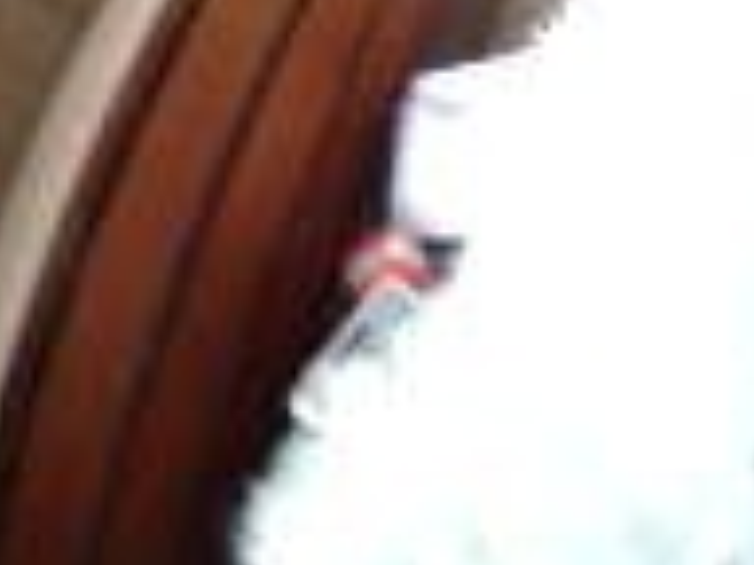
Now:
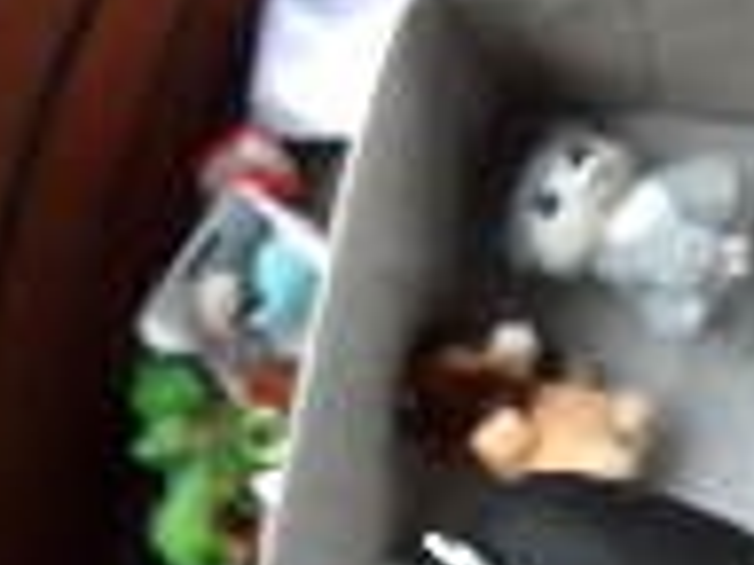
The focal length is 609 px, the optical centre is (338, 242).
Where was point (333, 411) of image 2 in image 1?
moved
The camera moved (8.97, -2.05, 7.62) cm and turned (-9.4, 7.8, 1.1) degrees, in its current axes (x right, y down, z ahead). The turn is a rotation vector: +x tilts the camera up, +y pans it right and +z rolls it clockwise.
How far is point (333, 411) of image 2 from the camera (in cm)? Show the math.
In image 1: it moved, so can't triangulate
Depth ≈ 31.8 cm
